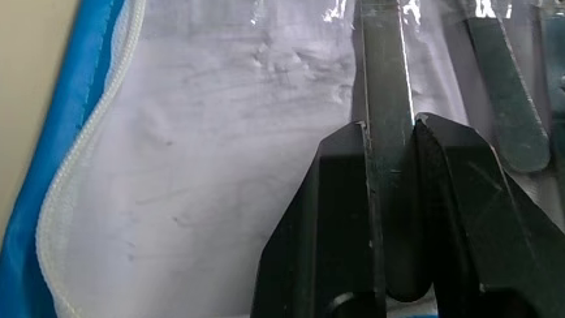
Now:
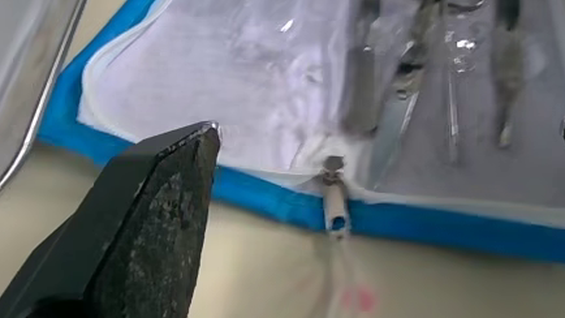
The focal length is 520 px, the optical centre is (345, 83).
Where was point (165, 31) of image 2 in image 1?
[152, 78]
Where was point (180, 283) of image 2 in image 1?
on the gripper
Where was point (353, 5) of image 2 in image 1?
out of view
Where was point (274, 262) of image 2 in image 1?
out of view
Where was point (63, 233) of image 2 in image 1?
on the gripper
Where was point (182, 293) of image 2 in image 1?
on the gripper
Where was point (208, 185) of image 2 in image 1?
on the gripper
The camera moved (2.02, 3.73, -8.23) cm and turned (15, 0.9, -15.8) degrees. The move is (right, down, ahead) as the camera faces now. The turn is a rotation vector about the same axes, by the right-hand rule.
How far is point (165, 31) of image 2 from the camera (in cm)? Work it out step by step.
In image 1: (152, 78)
Lens distortion: small
Corrected for the turn = (152, 78) rotated by (-15, -0.9, 15.8) degrees = (129, 160)
Parallax in y = 160 - 31 = 129 px
Pixels from centre = 160 - 83 = 77 px
Depth = (focal length · move down - pixels from centre · move ahead) / parallax = (520 · 3.73 - 77 · (-8.23)) / 129 = (1939.6 - (-633.71)) / 129 = 2573.31 / 129 = 19.9 cm
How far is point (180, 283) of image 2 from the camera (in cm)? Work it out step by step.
In image 1: it moves with the camera, so can't triangulate
Estimated depth ≈ 7.9 cm
